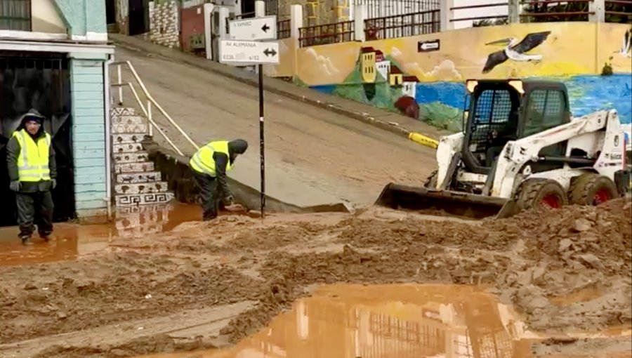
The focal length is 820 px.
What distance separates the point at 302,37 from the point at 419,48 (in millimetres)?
4807

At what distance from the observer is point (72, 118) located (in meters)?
12.4

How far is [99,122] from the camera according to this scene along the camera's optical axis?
12.7 m

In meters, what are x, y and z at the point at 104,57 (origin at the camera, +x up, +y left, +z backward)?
(1.88, 3.27, -12.67)

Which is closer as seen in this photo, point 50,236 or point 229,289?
point 229,289

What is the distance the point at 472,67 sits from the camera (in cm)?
1922

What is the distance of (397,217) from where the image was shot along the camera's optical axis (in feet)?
35.1

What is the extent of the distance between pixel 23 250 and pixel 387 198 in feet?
16.3

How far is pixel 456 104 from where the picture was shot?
65.1 ft

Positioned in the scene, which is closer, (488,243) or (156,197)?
(488,243)

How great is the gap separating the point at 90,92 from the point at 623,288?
9274 millimetres

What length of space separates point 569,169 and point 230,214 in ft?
16.1

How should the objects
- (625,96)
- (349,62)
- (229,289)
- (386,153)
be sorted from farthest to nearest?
(349,62) → (386,153) → (229,289) → (625,96)

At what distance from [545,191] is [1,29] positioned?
800cm

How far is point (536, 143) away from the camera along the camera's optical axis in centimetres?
1094

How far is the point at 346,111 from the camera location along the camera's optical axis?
68.9 feet

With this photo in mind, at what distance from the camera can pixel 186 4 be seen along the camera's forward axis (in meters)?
28.5

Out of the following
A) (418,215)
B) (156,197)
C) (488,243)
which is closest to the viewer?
(488,243)

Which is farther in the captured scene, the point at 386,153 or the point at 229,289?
the point at 386,153

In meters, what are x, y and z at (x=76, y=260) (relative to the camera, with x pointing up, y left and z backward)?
(-0.89, 2.61, -8.96)

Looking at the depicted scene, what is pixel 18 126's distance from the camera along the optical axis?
38.7 ft

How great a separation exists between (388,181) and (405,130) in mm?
5254

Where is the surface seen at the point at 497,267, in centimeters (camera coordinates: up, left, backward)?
(-89, -183, -828)
